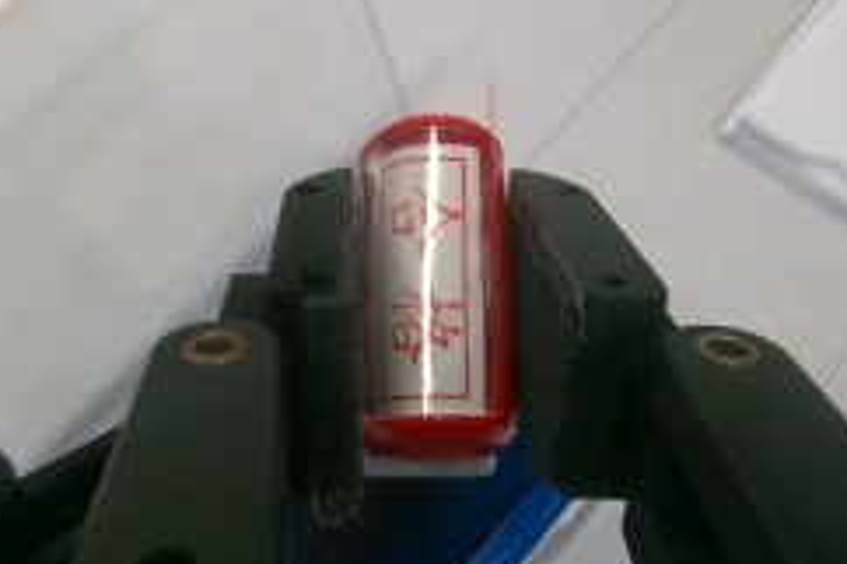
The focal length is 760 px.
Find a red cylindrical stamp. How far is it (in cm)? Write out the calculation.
Position in the image: (432, 180)
Edge pixels: (428, 116), (440, 456)
Size in the image = sqrt((440 - 428)^2 + (456 - 116)^2) = 340 px
Real size ≈ 4.7 cm
Depth = focal length * real size / size in the image = 760 * 4.7 / 340 = 10.5 cm
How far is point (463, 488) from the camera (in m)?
0.161
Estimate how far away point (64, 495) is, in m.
0.075
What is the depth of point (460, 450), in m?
0.104
